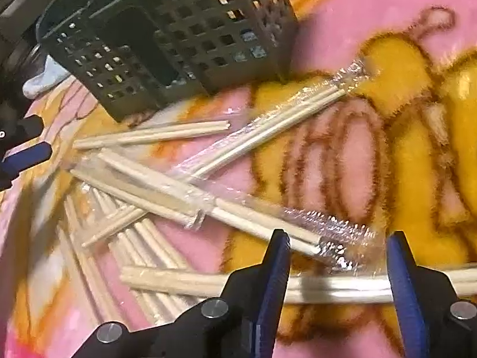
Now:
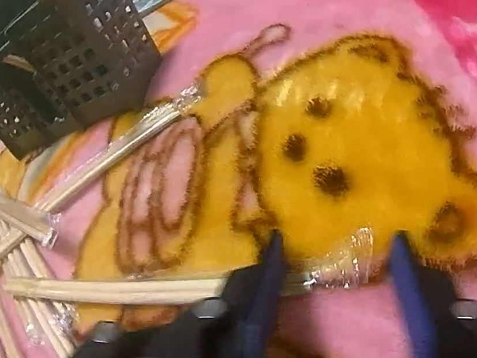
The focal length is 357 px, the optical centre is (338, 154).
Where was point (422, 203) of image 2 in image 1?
out of view
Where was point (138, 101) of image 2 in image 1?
[280, 71]
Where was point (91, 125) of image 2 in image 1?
[218, 92]
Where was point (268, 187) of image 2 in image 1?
[469, 188]
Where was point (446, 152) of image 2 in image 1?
out of view
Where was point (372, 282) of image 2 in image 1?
out of view
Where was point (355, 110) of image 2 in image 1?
out of view
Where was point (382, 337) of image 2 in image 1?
out of view
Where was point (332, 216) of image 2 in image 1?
out of view
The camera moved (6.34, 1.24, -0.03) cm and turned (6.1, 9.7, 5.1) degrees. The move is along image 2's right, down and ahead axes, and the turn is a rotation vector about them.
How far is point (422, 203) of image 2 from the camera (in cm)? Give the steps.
Match in image 1: out of view, so can't triangulate
Depth ≈ 13.0 cm
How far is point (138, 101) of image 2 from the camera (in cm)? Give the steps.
Match in image 1: (280, 71)
Lens distortion: too large to triangulate
Depth ≈ 21.8 cm
